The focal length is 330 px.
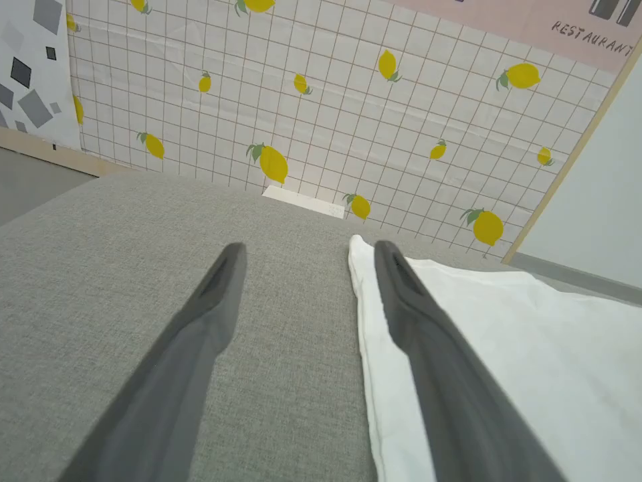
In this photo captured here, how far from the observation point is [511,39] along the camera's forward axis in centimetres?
67.0

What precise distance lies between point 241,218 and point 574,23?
0.783 meters

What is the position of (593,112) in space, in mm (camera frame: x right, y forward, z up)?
(595, 720, 281)

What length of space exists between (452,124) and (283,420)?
0.771 metres

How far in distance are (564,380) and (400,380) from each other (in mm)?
129

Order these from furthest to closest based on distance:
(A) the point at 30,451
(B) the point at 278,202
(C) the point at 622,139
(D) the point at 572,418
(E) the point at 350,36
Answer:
1. (C) the point at 622,139
2. (E) the point at 350,36
3. (B) the point at 278,202
4. (D) the point at 572,418
5. (A) the point at 30,451

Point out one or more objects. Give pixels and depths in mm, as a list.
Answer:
- lemon-patterned wall (342, 101): 770 mm

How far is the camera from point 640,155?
89.8 cm

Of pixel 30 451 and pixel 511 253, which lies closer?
pixel 30 451

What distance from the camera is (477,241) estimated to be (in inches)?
35.92

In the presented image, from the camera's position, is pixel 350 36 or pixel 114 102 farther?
pixel 114 102

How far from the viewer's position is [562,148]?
2.510 feet

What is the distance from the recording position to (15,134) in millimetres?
927

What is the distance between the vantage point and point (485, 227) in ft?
2.914

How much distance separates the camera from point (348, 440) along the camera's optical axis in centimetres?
17.1

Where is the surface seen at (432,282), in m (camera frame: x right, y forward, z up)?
(0.099, 0.302, -0.037)

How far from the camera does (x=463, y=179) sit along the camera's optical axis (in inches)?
32.76

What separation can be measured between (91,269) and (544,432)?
311mm
